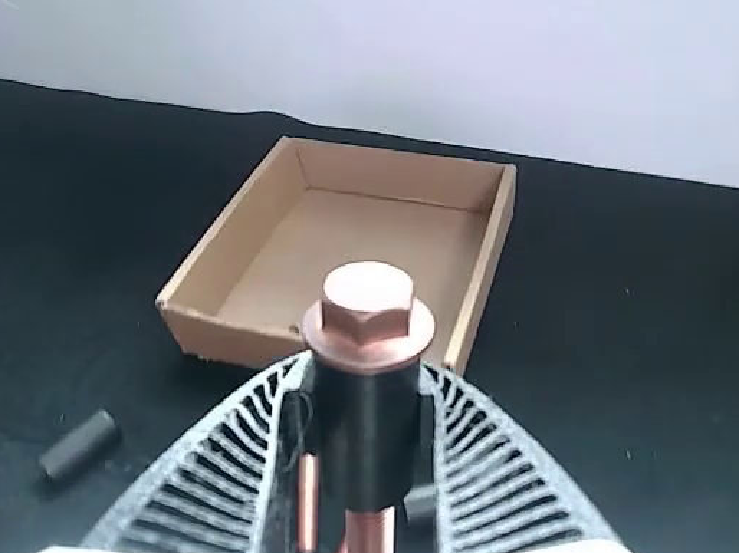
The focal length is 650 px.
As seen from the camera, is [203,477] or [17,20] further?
[17,20]

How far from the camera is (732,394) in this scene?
32.3 centimetres

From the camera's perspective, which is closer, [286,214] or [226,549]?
[226,549]

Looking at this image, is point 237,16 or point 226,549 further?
point 237,16

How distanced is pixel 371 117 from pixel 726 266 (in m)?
0.271

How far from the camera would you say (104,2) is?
0.532 metres

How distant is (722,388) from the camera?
32.5cm

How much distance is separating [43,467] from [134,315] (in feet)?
0.358

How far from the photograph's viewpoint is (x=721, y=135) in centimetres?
41.4

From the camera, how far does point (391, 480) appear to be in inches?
4.91

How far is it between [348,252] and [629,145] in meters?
0.206

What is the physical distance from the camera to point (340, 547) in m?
0.287

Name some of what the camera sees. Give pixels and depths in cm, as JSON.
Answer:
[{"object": "sleeve", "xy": [364, 425], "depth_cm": 11.6}]

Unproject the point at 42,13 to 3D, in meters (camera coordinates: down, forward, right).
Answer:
(-0.227, 0.567, -0.282)

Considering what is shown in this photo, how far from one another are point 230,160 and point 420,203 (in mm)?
163

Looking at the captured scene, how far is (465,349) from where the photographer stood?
0.327 m

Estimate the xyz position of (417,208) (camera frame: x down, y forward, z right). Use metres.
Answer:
(-0.046, 0.440, 0.033)

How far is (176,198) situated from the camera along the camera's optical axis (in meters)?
0.481
